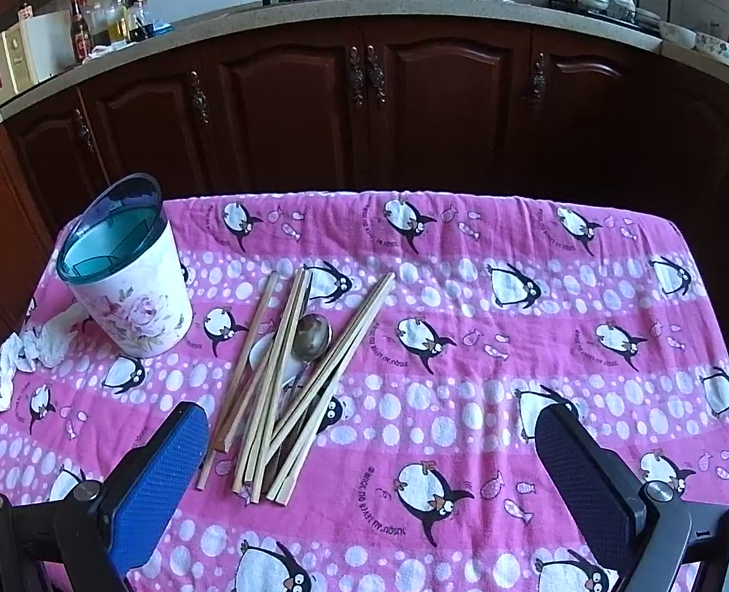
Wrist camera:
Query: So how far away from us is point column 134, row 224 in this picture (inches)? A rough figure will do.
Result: about 13 inches
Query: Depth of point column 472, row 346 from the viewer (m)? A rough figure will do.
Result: about 0.33 metres
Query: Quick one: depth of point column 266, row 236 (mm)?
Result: about 428 millimetres
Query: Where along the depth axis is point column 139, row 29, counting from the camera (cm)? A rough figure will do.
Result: about 84 centimetres
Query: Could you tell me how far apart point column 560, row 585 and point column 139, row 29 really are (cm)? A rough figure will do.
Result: about 145 centimetres
